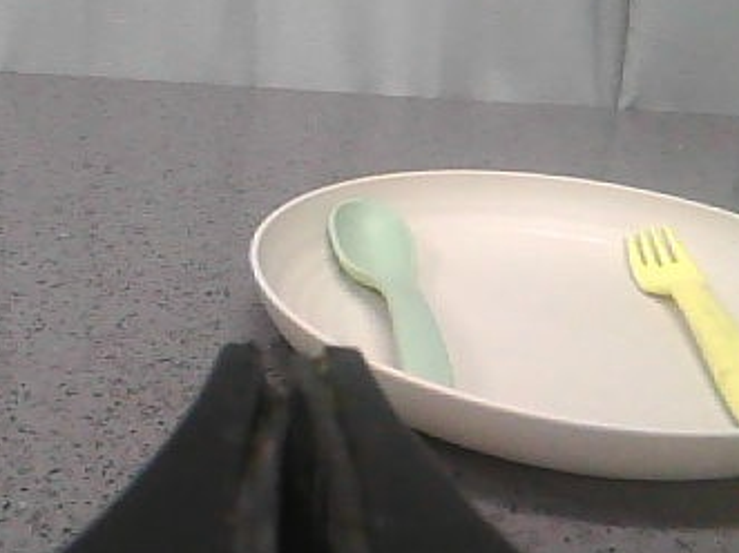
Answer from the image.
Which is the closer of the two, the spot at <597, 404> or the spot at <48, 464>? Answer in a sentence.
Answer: Looking at the spot at <597, 404> and the spot at <48, 464>, the camera sits closer to the spot at <48, 464>.
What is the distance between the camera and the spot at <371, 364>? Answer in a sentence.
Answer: From the viewpoint of this photo, the spot at <371, 364> is 313 mm away.
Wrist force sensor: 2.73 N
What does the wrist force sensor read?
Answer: 2.73 N
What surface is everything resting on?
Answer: It is a grey speckled surface, like a countertop.
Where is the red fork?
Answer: The fork is yellow; it's on the plate's right side.
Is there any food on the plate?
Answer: No, there is no food visible on the plate.
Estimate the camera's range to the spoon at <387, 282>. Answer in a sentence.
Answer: The spoon at <387, 282> sits 413 mm from the camera.
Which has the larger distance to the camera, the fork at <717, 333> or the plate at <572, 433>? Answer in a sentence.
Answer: Checking the fork at <717, 333> against the plate at <572, 433>, the farther from the camera turns out to be the fork.
